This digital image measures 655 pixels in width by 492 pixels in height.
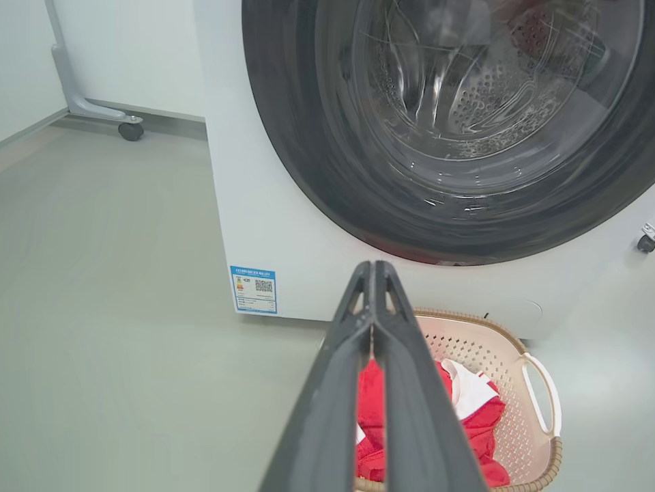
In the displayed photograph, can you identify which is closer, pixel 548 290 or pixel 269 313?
pixel 548 290

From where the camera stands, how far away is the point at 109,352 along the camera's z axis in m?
0.56

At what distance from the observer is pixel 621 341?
0.70 m

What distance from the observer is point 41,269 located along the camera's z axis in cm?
66.5

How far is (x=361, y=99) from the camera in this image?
36.2 cm

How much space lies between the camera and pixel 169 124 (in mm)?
1147

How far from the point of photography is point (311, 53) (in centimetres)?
32.4

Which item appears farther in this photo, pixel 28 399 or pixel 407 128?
pixel 28 399

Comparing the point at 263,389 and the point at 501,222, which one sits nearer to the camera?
the point at 501,222

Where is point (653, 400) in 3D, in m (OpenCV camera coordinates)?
(0.690, 0.328, 0.590)

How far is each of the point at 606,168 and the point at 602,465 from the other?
502 mm

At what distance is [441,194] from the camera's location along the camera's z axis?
0.41m

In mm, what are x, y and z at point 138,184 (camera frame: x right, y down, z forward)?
(-482, -156, 917)

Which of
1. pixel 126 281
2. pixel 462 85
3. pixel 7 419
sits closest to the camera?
pixel 462 85

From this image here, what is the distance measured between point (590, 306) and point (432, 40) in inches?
31.79

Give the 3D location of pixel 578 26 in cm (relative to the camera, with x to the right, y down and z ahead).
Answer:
(26.4, -23.5, 32.1)

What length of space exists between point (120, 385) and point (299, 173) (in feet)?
1.38

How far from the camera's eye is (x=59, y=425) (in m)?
0.46

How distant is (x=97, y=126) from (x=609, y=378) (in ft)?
5.14

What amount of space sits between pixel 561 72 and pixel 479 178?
14.8cm

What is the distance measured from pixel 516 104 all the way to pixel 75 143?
1.16 meters

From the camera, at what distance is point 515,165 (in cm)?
41.0

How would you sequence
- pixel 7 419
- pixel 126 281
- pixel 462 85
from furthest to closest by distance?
pixel 126 281, pixel 7 419, pixel 462 85
